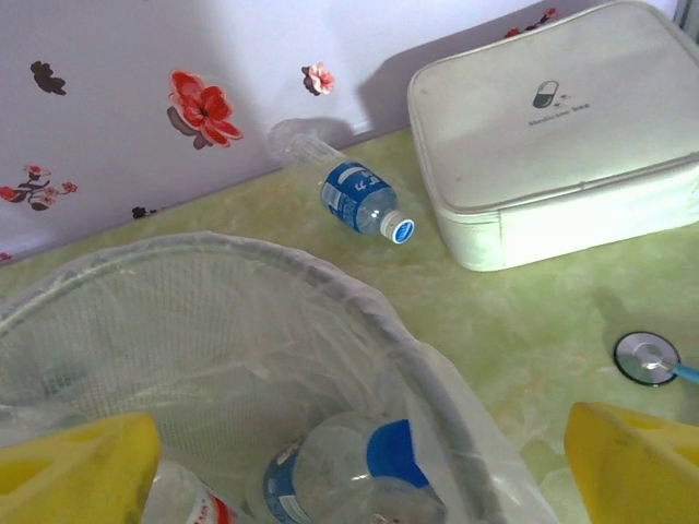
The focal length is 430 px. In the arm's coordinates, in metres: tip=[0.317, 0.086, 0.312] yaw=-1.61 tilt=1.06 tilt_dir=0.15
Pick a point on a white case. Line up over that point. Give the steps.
White case: at (557, 131)
Going straight down, the gripper lands at: (489, 513)
Gap right in the picture ≈ 0.123 m
Gap up in the picture ≈ 0.282 m
Picture right, in the arm's axes = (cos(yaw), sin(yaw)) = (cos(-1.61), sin(-1.61)) = (-0.039, -0.999)
Picture up, in the arm's axes = (-sin(yaw), cos(yaw)) = (0.999, -0.039)
Move = gap right · picture right + gap up · picture up = 0.123 · (-0.039, -0.999) + 0.282 · (0.999, -0.039) = (0.277, -0.134) m
Goal = tip + move = (0.317, 0.086) + (0.277, -0.134) = (0.594, -0.048) m
Distance to move = √(0.277² + (-0.134)²) = 0.308 m
Lined up already (within 0.02 m)? 0.308 ≥ 0.02, so no
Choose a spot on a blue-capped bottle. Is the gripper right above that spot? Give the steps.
Blue-capped bottle: at (353, 191)
Going straight down, the gripper lands at: (489, 513)
Gap right in the picture ≈ -0.080 m
Gap up in the picture ≈ 0.301 m
Picture right, in the arm's axes = (cos(yaw), sin(yaw)) = (cos(-1.61), sin(-1.61)) = (-0.039, -0.999)
Picture up, in the arm's axes = (-sin(yaw), cos(yaw)) = (0.999, -0.039)
Move = gap right · picture right + gap up · picture up = -0.080 · (-0.039, -0.999) + 0.301 · (0.999, -0.039) = (0.304, 0.068) m
Goal = tip + move = (0.317, 0.086) + (0.304, 0.068) = (0.621, 0.154) m
Distance to move = √(0.304² + 0.068²) = 0.312 m
Lined up (within 0.02 m)? 0.312 ≥ 0.02, so no
